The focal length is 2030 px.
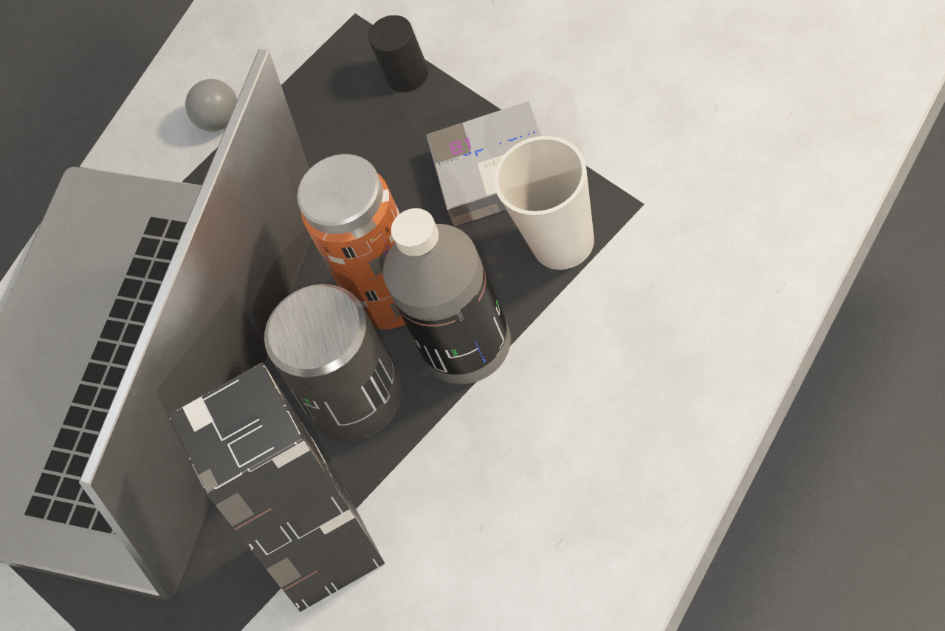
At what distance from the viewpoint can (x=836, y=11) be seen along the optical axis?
5.200 ft

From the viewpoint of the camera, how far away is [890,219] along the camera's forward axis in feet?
7.24

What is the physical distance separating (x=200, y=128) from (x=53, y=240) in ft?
0.49

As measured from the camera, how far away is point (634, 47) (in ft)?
5.28

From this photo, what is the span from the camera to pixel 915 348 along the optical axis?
2.12m

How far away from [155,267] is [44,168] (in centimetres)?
96.4

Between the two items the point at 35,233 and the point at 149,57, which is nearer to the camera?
the point at 35,233

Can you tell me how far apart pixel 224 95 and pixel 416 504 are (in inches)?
15.44

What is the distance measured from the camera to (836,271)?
4.829 feet

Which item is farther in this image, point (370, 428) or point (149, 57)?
point (149, 57)

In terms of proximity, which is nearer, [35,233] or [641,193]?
[641,193]

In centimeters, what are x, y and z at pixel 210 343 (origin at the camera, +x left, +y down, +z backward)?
(18.3, 2.0, -142.0)

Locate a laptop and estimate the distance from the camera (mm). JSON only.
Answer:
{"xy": [173, 361], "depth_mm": 1360}

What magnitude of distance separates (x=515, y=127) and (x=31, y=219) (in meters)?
1.07

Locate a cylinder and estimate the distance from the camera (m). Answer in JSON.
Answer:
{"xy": [398, 53], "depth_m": 1.595}

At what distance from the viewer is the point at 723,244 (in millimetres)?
1504

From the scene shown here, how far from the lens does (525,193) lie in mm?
1506

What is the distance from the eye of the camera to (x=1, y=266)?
244.1 centimetres

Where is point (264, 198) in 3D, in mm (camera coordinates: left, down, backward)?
(150, -84, -1463)
